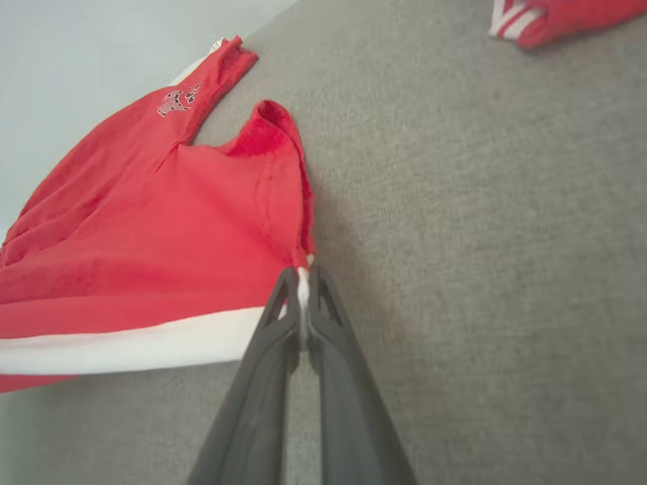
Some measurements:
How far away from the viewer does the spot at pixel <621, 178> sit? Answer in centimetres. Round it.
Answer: Depth: 12 cm.
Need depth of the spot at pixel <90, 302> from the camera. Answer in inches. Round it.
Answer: Somewhere near 8 in.
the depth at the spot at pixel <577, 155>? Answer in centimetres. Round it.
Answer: Depth: 13 cm.
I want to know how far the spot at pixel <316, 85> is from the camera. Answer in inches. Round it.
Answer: Around 10 in.
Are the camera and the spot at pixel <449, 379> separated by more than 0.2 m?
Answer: no
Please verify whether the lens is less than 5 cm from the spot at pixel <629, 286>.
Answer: no
